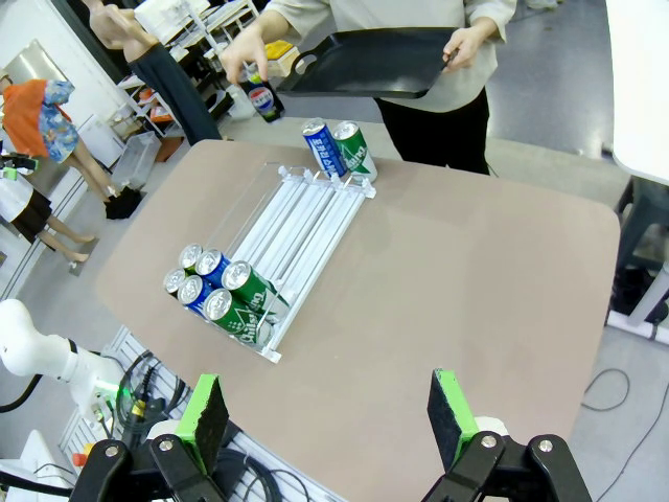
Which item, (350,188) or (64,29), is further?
(64,29)

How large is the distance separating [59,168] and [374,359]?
421.9 centimetres

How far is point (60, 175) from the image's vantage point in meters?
3.296

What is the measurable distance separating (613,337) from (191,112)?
8.918ft

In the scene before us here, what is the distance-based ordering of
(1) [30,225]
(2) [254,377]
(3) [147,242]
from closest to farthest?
1. (2) [254,377]
2. (3) [147,242]
3. (1) [30,225]

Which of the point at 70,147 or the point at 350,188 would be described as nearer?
the point at 350,188

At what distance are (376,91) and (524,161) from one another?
144.5 cm

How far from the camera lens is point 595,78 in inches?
72.81

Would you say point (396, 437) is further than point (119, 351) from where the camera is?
No

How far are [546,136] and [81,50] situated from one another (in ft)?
14.084

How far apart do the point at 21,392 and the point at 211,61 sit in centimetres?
340.2

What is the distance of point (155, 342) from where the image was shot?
29.90 inches

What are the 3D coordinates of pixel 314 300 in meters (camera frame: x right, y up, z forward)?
(-0.037, -0.070, 0.662)

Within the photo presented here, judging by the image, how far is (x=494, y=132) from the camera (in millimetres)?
1906

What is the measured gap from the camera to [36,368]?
658 millimetres

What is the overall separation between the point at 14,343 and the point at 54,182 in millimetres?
3686

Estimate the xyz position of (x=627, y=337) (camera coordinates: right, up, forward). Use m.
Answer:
(1.143, -0.299, 1.154)

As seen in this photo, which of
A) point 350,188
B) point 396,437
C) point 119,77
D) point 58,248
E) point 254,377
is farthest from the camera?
point 119,77

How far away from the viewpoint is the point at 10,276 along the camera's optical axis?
3.064 metres

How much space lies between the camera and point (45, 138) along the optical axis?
203.2cm

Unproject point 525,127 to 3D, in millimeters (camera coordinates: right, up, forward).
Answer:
(1059, 743, 1851)

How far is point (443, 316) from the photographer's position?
560 millimetres

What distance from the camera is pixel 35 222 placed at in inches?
85.96
